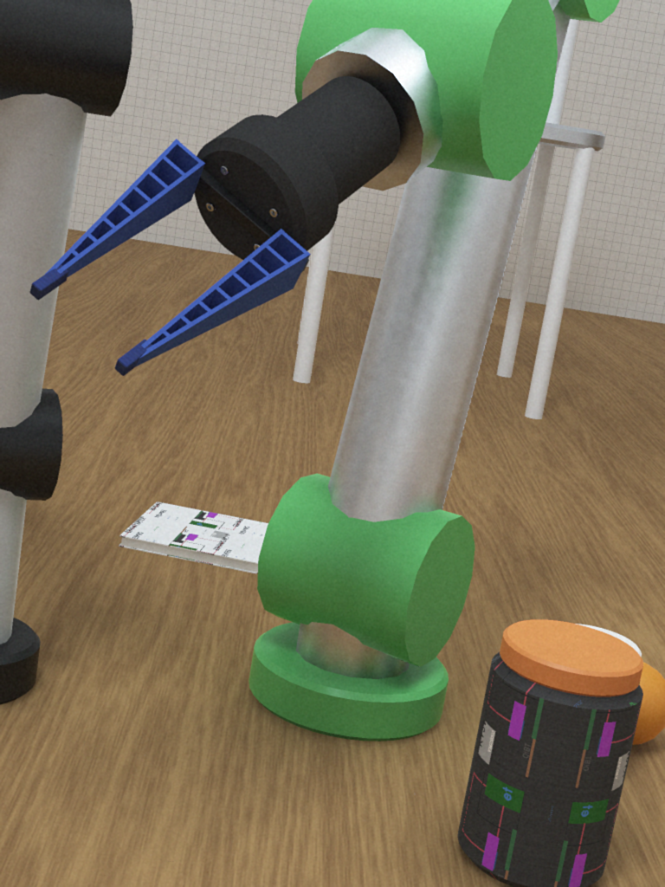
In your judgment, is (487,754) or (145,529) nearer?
(487,754)

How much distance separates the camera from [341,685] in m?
0.968

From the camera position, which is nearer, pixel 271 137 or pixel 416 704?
pixel 271 137

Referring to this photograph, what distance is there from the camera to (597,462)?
79.03 inches

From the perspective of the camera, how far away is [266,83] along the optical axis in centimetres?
389.8

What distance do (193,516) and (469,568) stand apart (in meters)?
0.436

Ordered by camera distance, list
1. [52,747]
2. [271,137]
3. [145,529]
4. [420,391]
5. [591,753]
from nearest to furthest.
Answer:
1. [271,137]
2. [591,753]
3. [52,747]
4. [420,391]
5. [145,529]

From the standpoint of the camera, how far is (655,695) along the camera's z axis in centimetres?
100.9

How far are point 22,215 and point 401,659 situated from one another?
0.399 meters

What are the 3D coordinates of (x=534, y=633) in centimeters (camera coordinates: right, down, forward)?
(11.9, 11.1, 82.2)

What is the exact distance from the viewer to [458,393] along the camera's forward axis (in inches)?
38.37

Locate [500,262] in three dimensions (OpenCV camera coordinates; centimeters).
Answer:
(11.7, -12.6, 97.9)

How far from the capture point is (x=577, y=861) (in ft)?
2.624

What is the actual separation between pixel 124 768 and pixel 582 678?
29.5 cm

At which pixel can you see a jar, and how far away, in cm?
[551, 754], 78.2 cm

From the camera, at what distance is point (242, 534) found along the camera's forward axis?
1355 millimetres

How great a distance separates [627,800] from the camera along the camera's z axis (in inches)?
37.14

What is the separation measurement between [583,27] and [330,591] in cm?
323.6
